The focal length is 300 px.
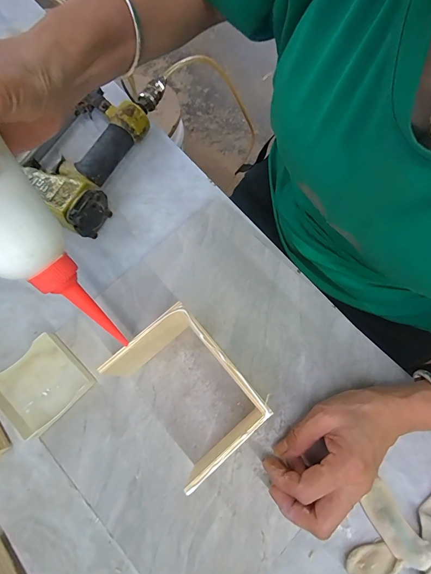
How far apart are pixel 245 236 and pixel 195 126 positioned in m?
1.11

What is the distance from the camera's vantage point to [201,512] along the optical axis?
275 mm

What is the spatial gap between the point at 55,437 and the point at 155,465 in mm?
100

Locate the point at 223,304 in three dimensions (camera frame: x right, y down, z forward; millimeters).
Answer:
(10, 20, 333)

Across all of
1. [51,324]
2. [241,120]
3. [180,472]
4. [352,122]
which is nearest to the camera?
[352,122]

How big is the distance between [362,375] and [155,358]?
0.21 m

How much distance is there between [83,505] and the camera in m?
0.29

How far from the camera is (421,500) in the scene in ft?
0.88

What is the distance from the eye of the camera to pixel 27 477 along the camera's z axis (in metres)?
0.30

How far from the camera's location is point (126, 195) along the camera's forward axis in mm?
390

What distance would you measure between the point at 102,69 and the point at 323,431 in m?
0.34

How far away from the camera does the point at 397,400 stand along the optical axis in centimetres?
24.4

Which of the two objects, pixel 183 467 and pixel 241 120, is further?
pixel 241 120

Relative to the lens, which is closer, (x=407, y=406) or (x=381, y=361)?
(x=407, y=406)

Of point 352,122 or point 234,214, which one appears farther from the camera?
point 234,214

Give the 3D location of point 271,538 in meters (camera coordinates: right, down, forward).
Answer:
(0.050, 0.224, 0.263)

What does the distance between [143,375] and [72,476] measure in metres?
0.11

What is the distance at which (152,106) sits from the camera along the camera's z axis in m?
0.41

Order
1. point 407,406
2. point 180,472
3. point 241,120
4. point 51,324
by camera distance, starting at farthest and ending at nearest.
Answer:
point 241,120 → point 51,324 → point 180,472 → point 407,406

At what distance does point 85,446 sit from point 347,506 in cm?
23.6

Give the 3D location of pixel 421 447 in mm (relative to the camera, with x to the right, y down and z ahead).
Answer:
(208, 161, 289)

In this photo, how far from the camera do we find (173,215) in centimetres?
38.0

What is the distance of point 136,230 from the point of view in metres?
0.38
